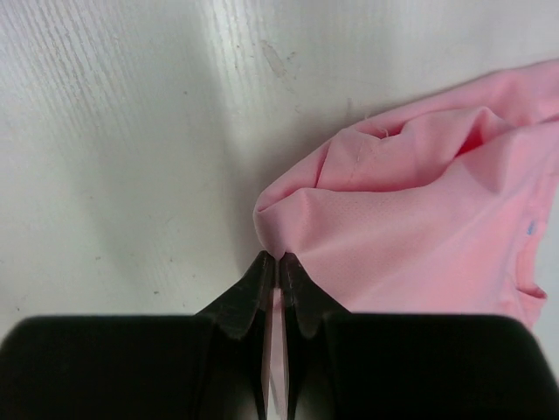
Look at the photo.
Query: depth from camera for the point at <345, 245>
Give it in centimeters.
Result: Close to 15.0 cm.
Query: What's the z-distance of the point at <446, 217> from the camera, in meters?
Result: Somewhere near 0.163 m.
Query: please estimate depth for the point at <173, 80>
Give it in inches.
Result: 6.2 in from the camera.
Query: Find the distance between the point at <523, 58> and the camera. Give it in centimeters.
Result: Roughly 19.5 cm from the viewpoint.
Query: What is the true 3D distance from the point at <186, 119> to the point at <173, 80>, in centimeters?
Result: Approximately 1.9 cm.
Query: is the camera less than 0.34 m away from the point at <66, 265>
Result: Yes
